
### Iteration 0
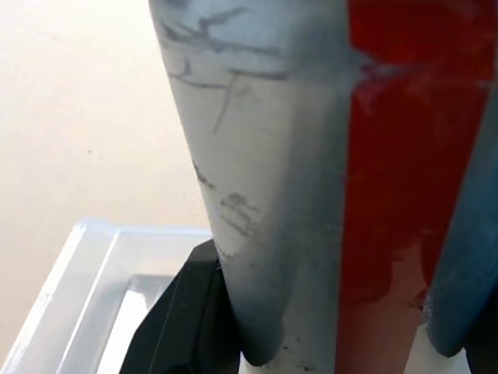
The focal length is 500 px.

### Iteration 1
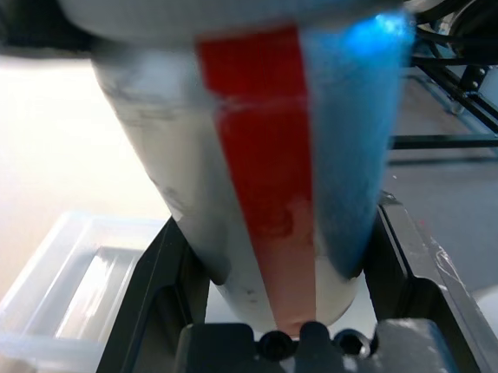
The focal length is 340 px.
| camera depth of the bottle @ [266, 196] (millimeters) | 62 |
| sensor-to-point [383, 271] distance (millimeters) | 89 |

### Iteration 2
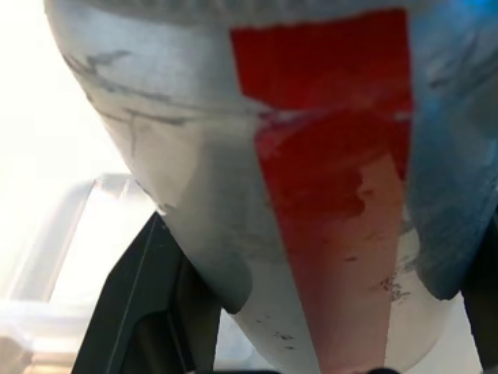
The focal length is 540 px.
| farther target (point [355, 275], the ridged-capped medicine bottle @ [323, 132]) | point [355, 275] |

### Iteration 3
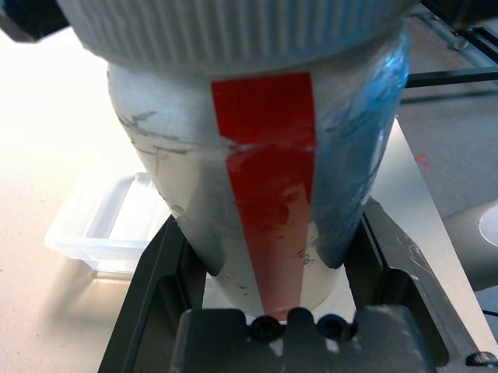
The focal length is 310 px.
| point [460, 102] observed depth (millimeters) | 1217 |
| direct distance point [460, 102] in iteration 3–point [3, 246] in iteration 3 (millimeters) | 1475 |
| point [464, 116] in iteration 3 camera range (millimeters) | 1165 |
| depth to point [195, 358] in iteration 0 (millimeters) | 81 |
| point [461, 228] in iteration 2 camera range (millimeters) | 75 |
